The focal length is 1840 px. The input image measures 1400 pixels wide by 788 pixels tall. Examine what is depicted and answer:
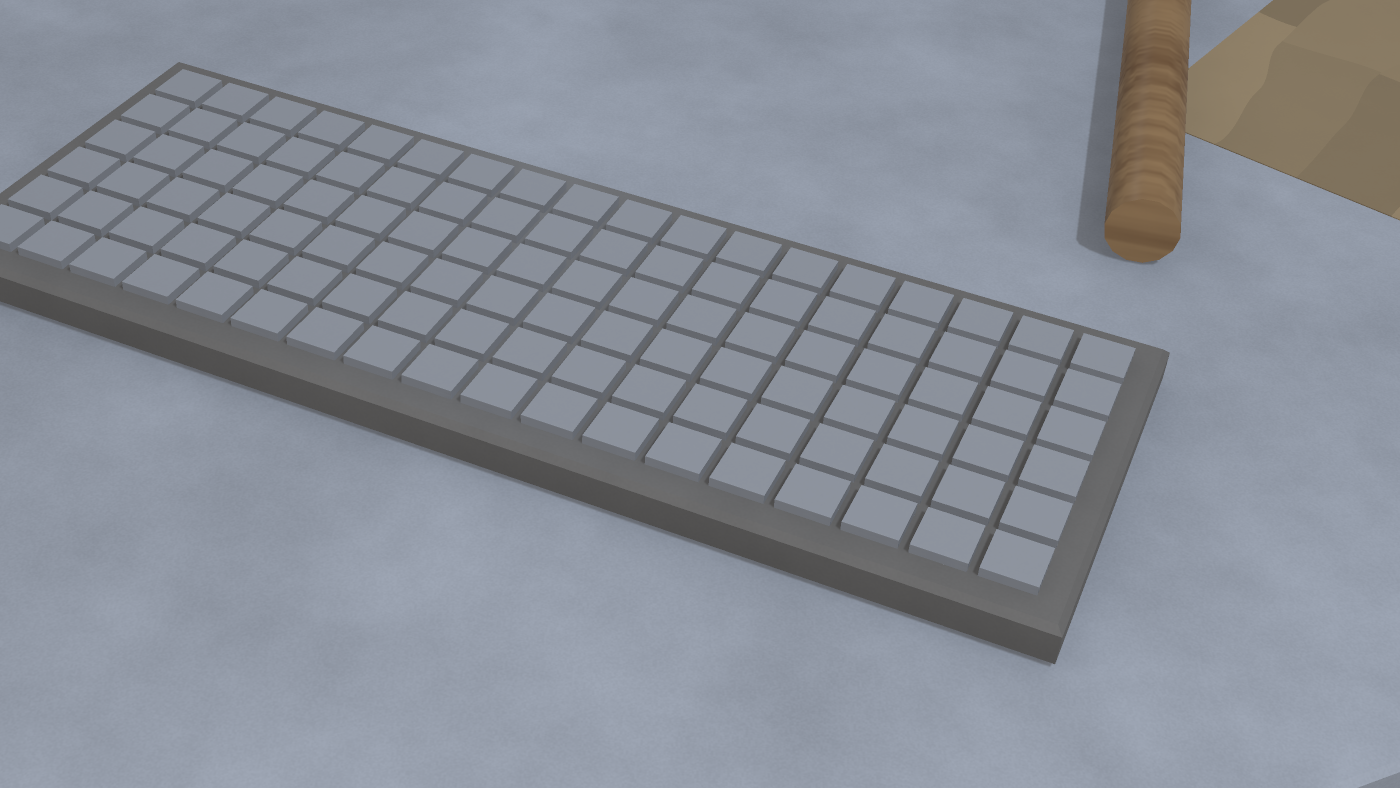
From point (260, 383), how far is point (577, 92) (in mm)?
199

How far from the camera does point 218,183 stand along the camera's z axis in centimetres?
59.0

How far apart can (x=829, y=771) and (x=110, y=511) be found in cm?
20.6

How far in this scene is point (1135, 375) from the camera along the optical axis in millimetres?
546

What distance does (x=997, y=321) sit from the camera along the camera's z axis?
21.96 inches

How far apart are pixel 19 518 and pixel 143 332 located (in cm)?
7.3

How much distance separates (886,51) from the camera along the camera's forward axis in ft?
2.351

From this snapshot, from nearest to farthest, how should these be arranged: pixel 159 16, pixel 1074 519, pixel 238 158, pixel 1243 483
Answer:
pixel 1074 519 < pixel 1243 483 < pixel 238 158 < pixel 159 16

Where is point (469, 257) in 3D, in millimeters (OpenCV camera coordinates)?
(-71, -42, 567)

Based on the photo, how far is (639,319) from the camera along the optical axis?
1.808 feet

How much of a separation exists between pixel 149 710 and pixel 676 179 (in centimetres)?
27.5

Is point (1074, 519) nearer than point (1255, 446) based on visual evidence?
Yes

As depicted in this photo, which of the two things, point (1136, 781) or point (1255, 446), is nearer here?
point (1136, 781)

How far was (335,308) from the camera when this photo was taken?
0.545 meters

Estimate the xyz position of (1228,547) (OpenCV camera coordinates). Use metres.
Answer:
(0.147, 0.043, 0.512)

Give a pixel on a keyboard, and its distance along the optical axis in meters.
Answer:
[598, 346], 0.538 meters

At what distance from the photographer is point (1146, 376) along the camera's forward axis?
0.546 meters

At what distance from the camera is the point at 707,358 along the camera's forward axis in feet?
1.773
